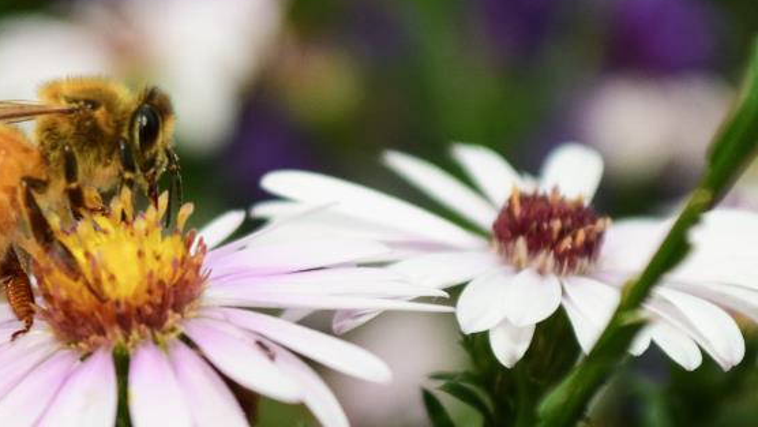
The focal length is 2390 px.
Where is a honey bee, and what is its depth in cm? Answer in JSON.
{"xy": [38, 173], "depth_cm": 11.1}
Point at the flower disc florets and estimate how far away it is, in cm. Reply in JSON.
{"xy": [119, 277], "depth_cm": 10.1}
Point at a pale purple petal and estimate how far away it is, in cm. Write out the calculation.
Pixel: (311, 302)
Opposite edges: (202, 299), (450, 307)
Size in pixels = sqrt((450 - 202)**2 + (307 - 299)**2) = 248 px
Physical size ~ 1.0 cm
Distance = focal length * physical size / size in pixels = 2390 * 1.0 / 248 = 9.6 cm
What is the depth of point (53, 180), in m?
0.111
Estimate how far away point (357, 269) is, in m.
0.096
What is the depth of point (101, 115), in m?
0.114
